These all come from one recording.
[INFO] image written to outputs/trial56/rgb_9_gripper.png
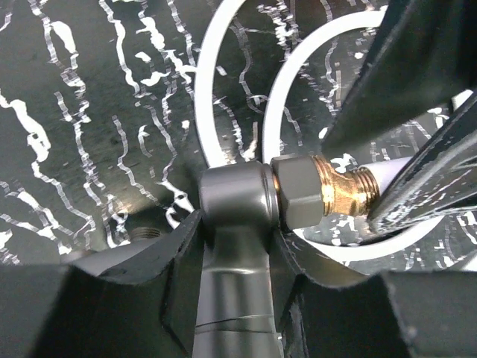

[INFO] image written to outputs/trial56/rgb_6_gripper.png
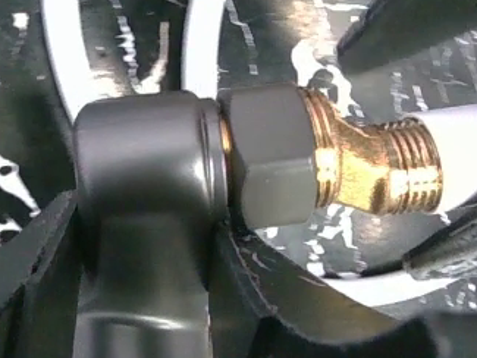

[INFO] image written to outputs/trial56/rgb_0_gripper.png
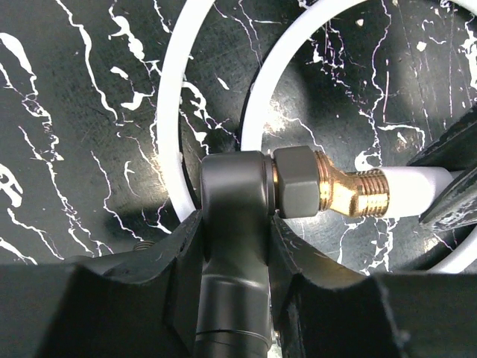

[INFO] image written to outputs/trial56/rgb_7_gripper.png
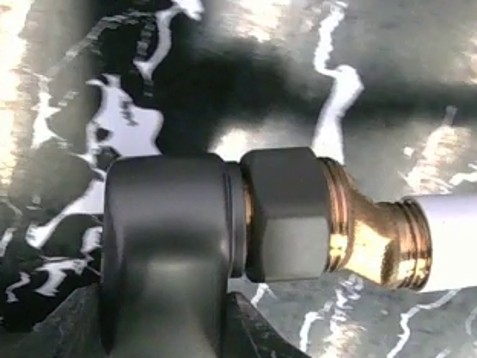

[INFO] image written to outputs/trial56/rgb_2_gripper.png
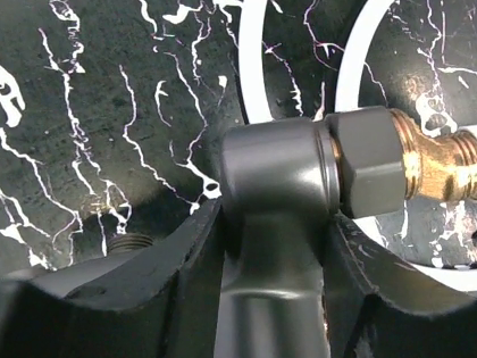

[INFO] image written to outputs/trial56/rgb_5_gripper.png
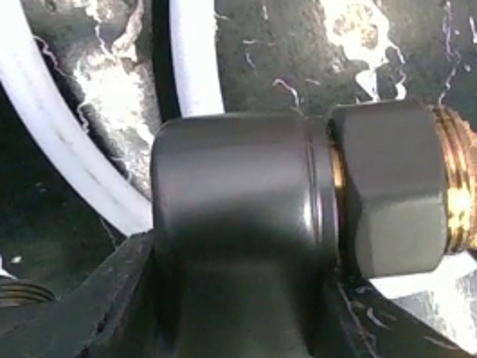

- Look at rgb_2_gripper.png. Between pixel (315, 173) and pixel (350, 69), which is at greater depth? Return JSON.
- {"answer": "pixel (350, 69)"}
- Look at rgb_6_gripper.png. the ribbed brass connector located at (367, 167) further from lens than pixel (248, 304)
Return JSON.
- {"answer": true}
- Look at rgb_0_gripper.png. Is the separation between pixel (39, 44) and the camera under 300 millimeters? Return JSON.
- {"answer": true}
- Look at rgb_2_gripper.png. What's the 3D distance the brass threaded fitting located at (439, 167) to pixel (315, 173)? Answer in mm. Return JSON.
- {"answer_mm": 33}
